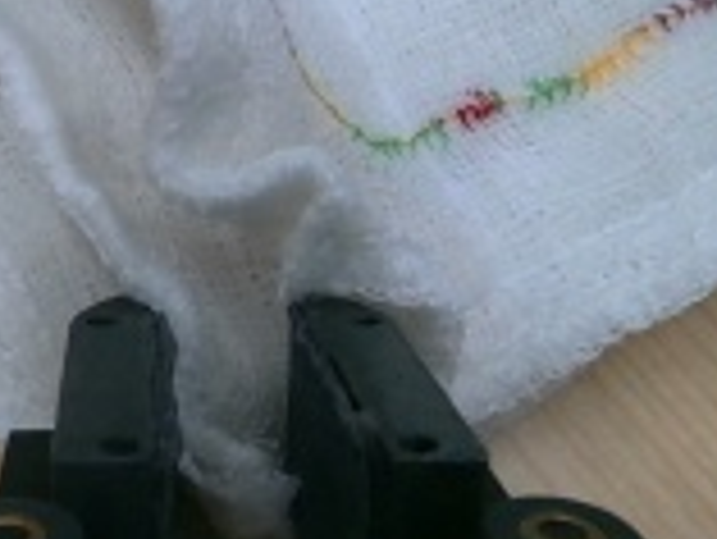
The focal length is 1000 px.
Camera-to-spot at (554, 513) range, in centimetres? Reply in plain English.
The spot at (554, 513) sits 7.3 centimetres from the camera.
depth from camera for the spot at (102, 385)
In centimetres, please. Reply in plain English.
From the lens, the spot at (102, 385) is about 7.7 centimetres away.
distance camera the spot at (586, 523)
In centimetres, please. Reply in plain English.
Seen from the camera, the spot at (586, 523) lies at a depth of 7.3 centimetres.
Is it the spot at (38, 523) or the spot at (139, 267) that's farther from the camera? Reply in plain English.
Looking at the spot at (38, 523) and the spot at (139, 267), the one further back is the spot at (139, 267).
So how far away from us is the spot at (559, 198) in this picture, in centimetres? Reply in plain English.
Seen from the camera, the spot at (559, 198) lies at a depth of 12.3 centimetres.
Checking: how far is the spot at (38, 523) from the spot at (102, 385), in centimetres? Reply in plain English.
The segment joining the spot at (38, 523) and the spot at (102, 385) has a length of 1.5 centimetres.
Find the distance between the spot at (212, 354) and the camera. In centimetres, please. Reply in plain English.
The range from the camera to the spot at (212, 354) is 9.6 centimetres.
